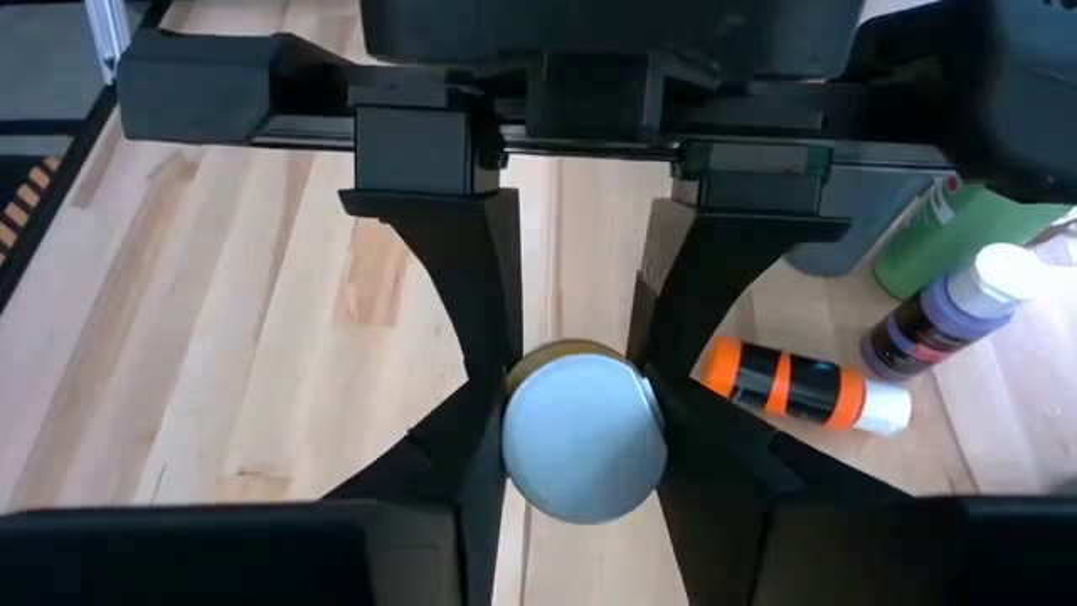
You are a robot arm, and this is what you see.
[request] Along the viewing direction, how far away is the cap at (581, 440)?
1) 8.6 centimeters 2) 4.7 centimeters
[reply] 1
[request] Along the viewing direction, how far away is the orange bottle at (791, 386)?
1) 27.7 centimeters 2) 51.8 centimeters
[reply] 1
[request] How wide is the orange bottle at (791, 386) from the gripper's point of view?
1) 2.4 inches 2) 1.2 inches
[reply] 2
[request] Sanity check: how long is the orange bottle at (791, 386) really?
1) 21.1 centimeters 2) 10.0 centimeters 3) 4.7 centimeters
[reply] 2
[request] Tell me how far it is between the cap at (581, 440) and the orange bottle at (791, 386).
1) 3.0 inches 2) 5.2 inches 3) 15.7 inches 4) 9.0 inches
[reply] 4
